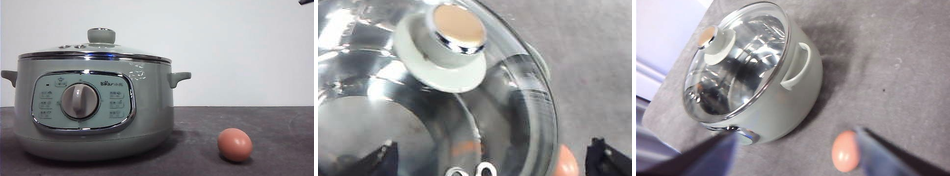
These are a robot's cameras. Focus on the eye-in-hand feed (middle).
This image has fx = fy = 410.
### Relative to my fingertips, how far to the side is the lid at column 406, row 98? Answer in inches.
left: 3.5

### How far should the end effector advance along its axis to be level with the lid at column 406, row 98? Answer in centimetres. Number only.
26.0

